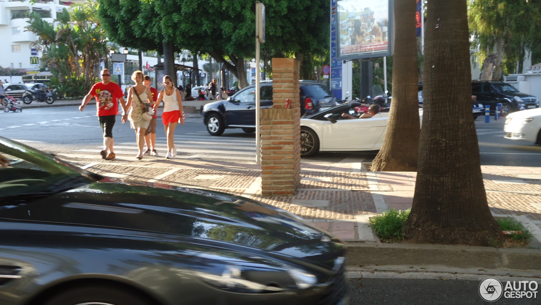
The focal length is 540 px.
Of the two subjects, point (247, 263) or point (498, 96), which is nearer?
point (247, 263)

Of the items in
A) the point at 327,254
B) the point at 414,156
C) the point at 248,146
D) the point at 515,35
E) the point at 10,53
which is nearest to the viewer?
the point at 327,254

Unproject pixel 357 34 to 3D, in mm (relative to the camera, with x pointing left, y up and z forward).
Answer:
(-3751, 5083, 23125)

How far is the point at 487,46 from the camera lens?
3444 centimetres

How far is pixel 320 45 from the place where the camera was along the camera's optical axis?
30094mm

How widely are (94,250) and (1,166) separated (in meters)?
1.28

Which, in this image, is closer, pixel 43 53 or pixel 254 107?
pixel 254 107

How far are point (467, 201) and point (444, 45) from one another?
147 cm

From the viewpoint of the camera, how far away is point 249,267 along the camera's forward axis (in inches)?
103

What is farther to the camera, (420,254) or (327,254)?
(420,254)

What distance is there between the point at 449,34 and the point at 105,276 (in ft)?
13.0

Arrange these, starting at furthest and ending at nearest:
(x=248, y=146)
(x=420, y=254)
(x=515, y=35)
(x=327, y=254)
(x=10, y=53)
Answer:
1. (x=10, y=53)
2. (x=515, y=35)
3. (x=248, y=146)
4. (x=420, y=254)
5. (x=327, y=254)

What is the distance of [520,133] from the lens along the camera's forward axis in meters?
12.9

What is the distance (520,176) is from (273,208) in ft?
21.4

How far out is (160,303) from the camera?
2447 millimetres

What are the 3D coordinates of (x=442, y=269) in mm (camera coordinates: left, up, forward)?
(-1530, -1041, 4770)

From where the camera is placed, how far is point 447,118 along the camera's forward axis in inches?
200

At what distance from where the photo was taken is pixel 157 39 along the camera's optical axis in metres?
27.4

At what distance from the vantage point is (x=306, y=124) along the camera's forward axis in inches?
481

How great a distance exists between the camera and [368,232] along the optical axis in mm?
5457

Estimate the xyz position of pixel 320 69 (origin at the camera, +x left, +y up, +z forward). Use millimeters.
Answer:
(-5246, 8772, 56562)

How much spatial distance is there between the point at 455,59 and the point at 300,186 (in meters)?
3.68

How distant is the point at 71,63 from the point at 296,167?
4117 cm
